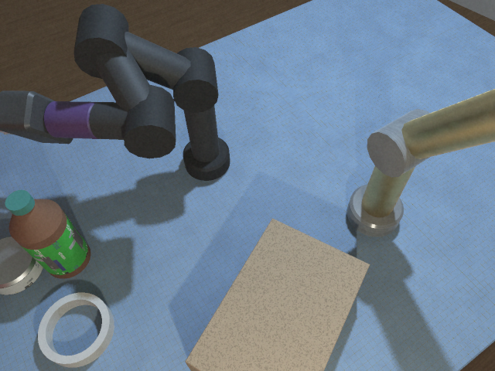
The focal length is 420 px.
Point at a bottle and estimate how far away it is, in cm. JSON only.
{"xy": [47, 234], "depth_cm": 55.0}
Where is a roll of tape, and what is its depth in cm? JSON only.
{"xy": [58, 313], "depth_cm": 60.2}
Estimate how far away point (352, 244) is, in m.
0.669
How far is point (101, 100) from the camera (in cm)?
85.8
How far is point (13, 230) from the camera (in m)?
0.546
